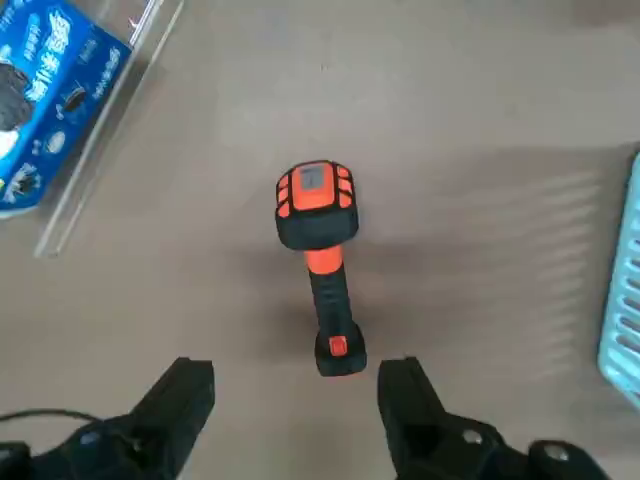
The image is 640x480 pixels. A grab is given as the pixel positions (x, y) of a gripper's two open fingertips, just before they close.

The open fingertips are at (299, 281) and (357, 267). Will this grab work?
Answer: Yes

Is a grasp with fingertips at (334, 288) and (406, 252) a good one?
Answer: No

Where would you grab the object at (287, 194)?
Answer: [[298, 274], [356, 267]]

